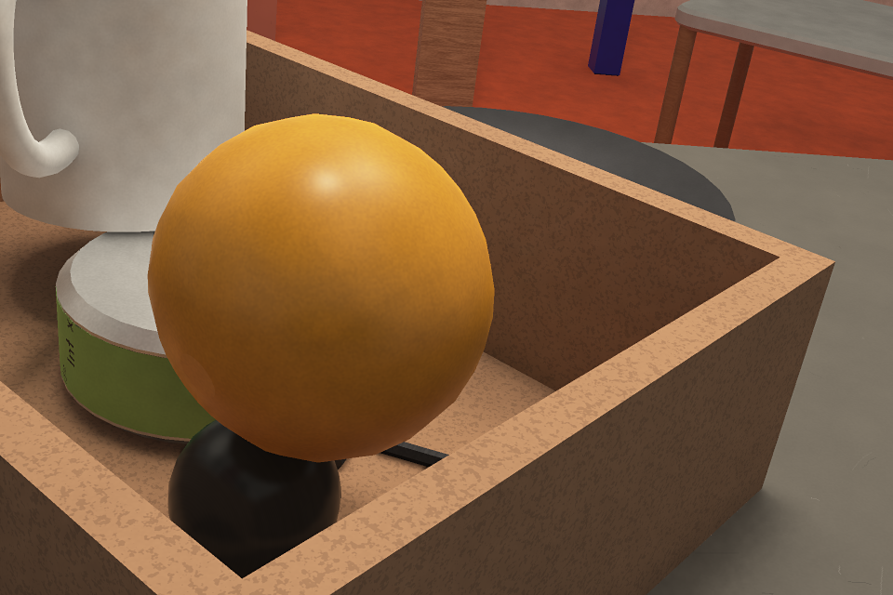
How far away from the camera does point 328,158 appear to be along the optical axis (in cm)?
20.2

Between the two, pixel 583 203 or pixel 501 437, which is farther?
pixel 583 203

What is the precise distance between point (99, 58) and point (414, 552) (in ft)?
0.647

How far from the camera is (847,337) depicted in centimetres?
40.9

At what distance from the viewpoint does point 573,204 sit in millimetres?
319

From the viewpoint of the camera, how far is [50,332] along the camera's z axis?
33.9 cm

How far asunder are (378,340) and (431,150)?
164mm

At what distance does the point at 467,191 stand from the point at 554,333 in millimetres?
53

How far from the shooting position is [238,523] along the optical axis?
232 millimetres

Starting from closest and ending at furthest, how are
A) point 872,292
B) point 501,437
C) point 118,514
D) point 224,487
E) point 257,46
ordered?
point 118,514, point 501,437, point 224,487, point 257,46, point 872,292

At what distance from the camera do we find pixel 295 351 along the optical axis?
7.68 inches

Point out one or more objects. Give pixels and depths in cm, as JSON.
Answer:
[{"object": "ball", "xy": [249, 498], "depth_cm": 23.2}]

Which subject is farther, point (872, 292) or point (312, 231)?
point (872, 292)

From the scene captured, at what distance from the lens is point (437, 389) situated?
0.691 ft

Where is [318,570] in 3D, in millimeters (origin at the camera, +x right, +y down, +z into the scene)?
(-19, 40, 158)

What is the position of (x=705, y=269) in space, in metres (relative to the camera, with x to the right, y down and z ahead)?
(0.071, -0.008, 0.296)

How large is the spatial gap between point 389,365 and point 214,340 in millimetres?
33

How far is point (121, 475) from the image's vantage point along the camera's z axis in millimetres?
282
